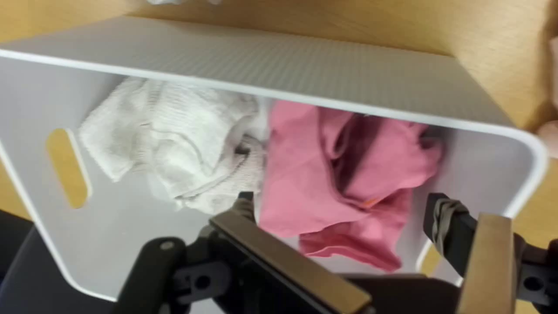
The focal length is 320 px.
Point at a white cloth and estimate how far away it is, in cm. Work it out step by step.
Position in the image: (165, 127)
Endpoints: (81, 125), (250, 155)
Apparent size = √((250 - 81)² + (155 - 125)²) = 172 px
Actual size ≈ 17.9 cm
Distance from the camera = focal length × actual size / apparent size = 320 × 17.9 / 172 = 33.3 cm
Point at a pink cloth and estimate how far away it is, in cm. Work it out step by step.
Position in the image: (351, 159)
Endpoints: (266, 173), (411, 198)
Apparent size = √((411 - 266)² + (198 - 173)²) = 147 px
Actual size ≈ 13.6 cm
Distance from the camera = focal length × actual size / apparent size = 320 × 13.6 / 147 = 29.6 cm
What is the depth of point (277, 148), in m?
0.275
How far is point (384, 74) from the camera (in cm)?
22.3
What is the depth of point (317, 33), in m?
0.307
